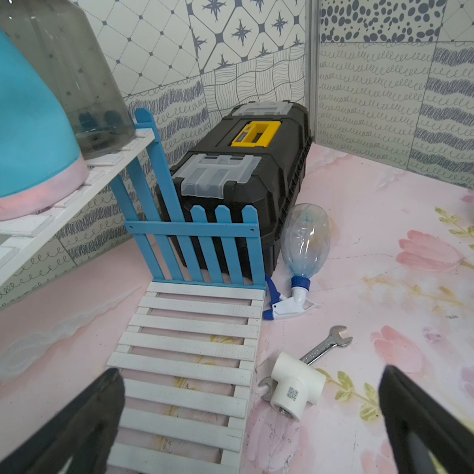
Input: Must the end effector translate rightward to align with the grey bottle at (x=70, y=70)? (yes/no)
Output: No
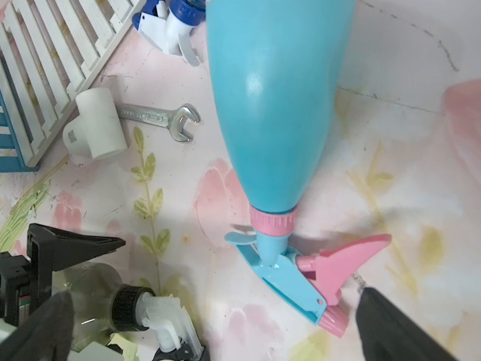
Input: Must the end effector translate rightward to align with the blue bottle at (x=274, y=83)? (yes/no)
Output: Yes
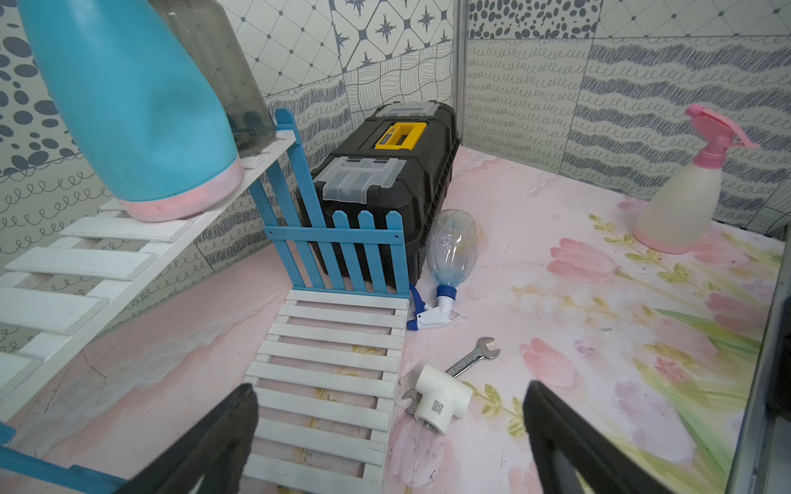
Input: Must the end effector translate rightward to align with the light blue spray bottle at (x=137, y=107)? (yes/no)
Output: No
